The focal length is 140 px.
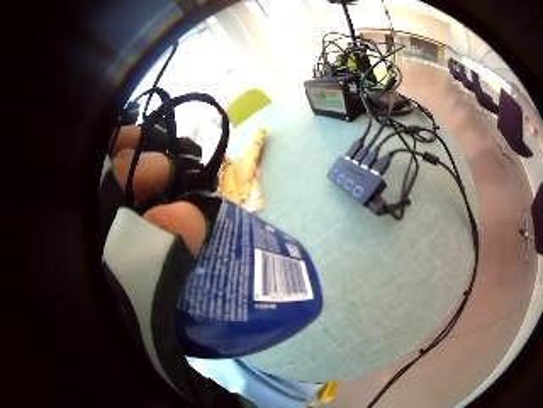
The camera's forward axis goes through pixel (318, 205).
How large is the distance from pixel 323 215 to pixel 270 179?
13.7 cm

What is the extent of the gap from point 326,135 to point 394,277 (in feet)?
0.937

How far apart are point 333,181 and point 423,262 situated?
16.9 cm

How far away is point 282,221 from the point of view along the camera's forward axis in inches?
8.58

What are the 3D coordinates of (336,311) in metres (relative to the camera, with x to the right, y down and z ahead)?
(0.024, 0.138, 0.146)

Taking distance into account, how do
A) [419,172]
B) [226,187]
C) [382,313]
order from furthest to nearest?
[226,187]
[419,172]
[382,313]

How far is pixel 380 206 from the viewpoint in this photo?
14.4 centimetres

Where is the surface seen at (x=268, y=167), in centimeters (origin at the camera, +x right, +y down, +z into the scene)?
(-10.6, -8.2, 28.2)

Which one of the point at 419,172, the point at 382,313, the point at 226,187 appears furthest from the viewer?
the point at 226,187

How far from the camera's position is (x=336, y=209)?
0.200 m

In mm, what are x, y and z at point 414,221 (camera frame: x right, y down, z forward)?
(134, 22, 162)

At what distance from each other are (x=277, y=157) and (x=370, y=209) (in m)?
0.231

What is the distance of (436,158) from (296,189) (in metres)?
0.218

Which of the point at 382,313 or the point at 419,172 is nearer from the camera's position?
the point at 382,313

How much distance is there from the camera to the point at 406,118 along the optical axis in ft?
0.781

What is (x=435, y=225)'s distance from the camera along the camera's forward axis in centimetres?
15.0

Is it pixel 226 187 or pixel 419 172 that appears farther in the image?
pixel 226 187

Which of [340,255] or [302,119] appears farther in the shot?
[302,119]

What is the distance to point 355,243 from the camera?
0.572 feet

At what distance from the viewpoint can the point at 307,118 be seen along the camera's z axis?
1.070 feet

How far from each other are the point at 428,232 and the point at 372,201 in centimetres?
10.0

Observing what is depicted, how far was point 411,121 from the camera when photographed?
230 mm

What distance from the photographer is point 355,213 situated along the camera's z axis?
19.0 centimetres
